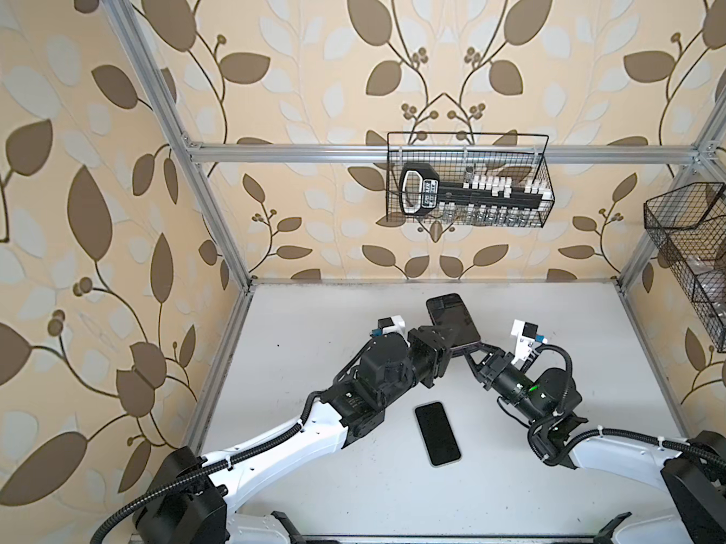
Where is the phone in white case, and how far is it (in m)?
(438, 436), 0.903 m
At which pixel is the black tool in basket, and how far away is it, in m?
(421, 192), 0.853 m
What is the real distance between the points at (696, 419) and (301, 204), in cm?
112.2
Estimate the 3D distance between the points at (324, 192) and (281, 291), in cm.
35.6
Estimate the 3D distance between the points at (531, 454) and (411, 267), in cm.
70.8
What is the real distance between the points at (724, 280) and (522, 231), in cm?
48.0
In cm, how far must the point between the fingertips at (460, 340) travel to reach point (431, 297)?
11.5
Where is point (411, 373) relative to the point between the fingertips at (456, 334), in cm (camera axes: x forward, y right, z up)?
-10.0, -8.5, -6.0
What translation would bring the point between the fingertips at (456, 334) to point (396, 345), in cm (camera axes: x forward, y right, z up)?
-16.4, -10.7, -1.2
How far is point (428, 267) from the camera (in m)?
1.23
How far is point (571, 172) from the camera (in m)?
0.98
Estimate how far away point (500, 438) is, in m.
0.91
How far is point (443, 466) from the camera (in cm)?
87.0
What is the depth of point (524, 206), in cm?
86.2
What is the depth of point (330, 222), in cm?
109.5
